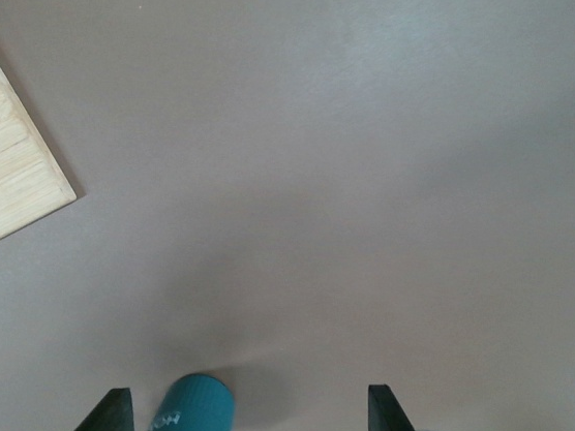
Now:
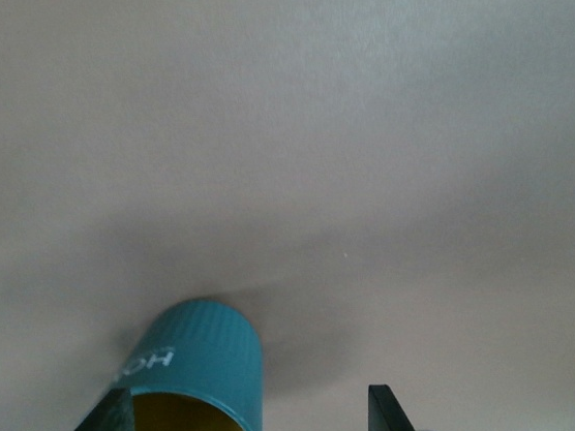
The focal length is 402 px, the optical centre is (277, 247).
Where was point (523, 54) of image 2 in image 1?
[378, 238]
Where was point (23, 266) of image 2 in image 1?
[96, 354]
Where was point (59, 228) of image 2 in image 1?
[117, 334]
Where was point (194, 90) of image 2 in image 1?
[191, 261]
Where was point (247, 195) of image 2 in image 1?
[223, 316]
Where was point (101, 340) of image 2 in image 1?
[141, 395]
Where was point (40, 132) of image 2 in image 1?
[106, 284]
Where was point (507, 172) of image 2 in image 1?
[376, 300]
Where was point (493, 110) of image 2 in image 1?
[364, 268]
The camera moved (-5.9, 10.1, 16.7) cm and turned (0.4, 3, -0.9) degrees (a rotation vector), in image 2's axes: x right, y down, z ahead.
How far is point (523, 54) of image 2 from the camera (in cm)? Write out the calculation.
In image 1: (378, 238)
Lens distortion: small
With the camera's turn undone = (378, 238) rotated by (-0.4, -3, 0.9) degrees = (356, 242)
Disparity in y = 242 − 54 = 188 px
Pixels from centre = 242 − 247 = -5 px
Depth = (focal length × move down − pixels from centre × move ahead) ÷ disparity = (402 × 10.1 − (-5) × 16.7) ÷ 188 = (4060.2 − (-83.5)) ÷ 188 = 4143.7 ÷ 188 = 22.0 cm
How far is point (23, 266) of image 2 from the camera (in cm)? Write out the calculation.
In image 1: (96, 354)
Lens distortion: small
With the camera's turn undone = (96, 354) rotated by (-0.4, -3, 0.9) degrees = (68, 357)
Disparity in y = 357 − 266 = 91 px
Pixels from centre = 357 − 247 = 110 px
Depth = (focal length × move down − pixels from centre × move ahead) ÷ disparity = (402 × 10.1 − 110 × 16.7) ÷ 91 = (4060.2 − 1837) ÷ 91 = 2223.2 ÷ 91 = 24.4 cm
